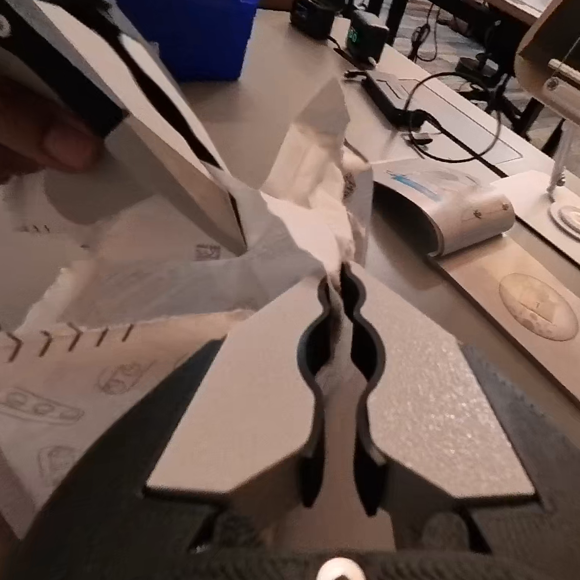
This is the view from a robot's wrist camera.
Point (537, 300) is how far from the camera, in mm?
It's roughly 380mm from the lens.
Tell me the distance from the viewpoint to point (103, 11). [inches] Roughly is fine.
That's 7in.
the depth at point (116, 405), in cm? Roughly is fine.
It's roughly 14cm from the lens.
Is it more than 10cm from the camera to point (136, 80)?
yes
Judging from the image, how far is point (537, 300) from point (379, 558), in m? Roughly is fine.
It comes to 0.41m.
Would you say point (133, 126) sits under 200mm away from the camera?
yes
